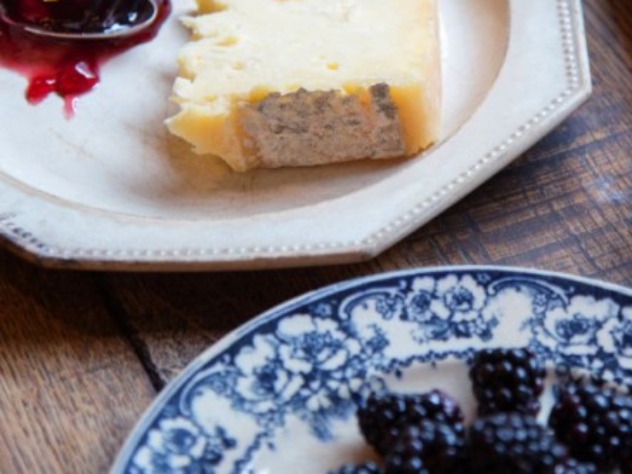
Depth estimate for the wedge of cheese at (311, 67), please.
59 cm.

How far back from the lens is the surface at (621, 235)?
58 cm.

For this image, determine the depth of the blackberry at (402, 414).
50 cm.

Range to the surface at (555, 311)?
53 cm.

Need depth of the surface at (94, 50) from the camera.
63 cm.

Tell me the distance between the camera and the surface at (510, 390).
51 cm.

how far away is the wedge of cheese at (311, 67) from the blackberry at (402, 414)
13 cm.

